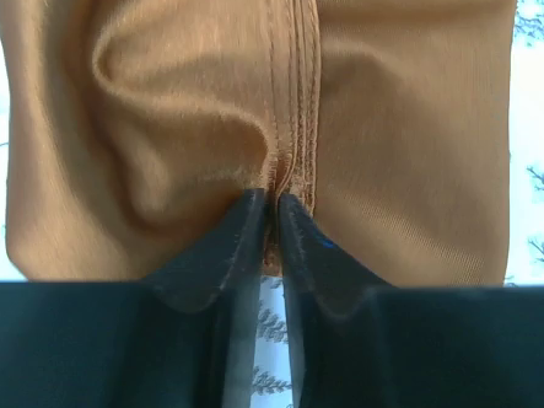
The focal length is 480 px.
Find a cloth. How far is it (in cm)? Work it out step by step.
Location: (230, 20)
Edges: (7, 65), (509, 65)
Span in pixels = 509 - 7 = 502 px
Actual span ≈ 15.3 cm
Depth = focal length × actual span / span in pixels = 480 × 15.3 / 502 = 14.6 cm
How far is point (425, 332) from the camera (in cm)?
3.2
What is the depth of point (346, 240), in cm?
15.3
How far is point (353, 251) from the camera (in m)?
0.154
